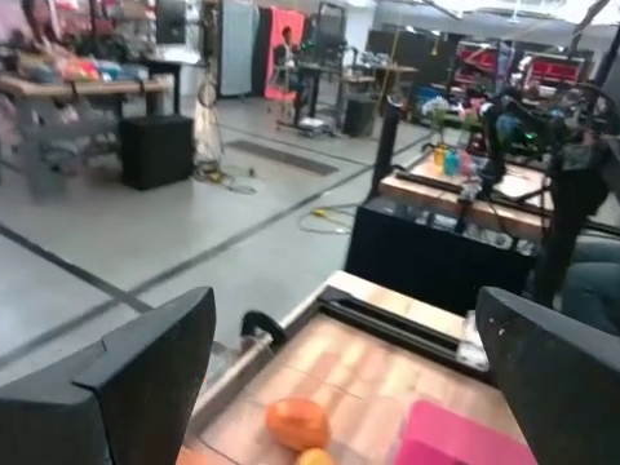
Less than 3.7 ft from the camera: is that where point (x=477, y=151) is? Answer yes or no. no
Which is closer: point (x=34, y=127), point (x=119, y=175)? Point (x=34, y=127) is nearer.
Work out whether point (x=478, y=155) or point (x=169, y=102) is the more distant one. It would be point (x=169, y=102).
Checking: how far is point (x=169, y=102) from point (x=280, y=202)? Estimated: 4.8 ft.
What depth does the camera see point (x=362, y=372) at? About 2.4 ft from the camera.
